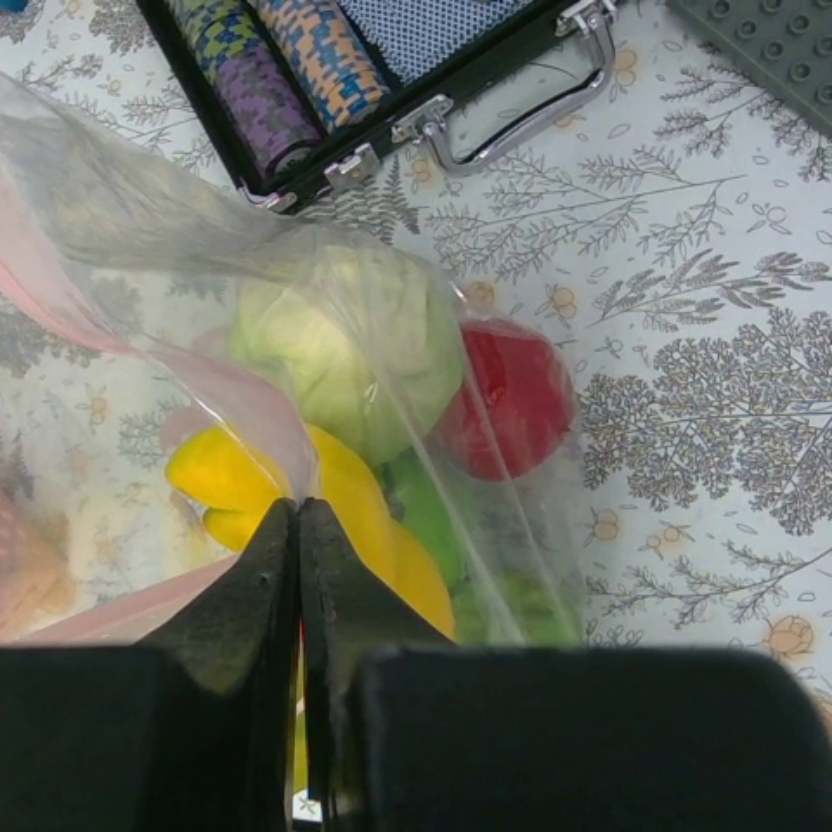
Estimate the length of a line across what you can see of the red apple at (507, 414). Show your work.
Real size ≈ 7.4 cm
Edges: (491, 479), (529, 329)
Size in pixels = √((529 − 491)² + (479 − 329)²) = 155 px
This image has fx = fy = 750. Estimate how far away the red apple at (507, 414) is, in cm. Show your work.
Depth = focal length × real size / size in pixels = 750 × 7.4 / 155 = 35.8 cm
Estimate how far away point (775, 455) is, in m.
0.354
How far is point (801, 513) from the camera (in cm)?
34.9
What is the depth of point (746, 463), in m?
0.358
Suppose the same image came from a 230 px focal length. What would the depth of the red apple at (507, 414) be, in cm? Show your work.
Depth = focal length × real size / size in pixels = 230 × 7.4 / 155 = 11.0 cm
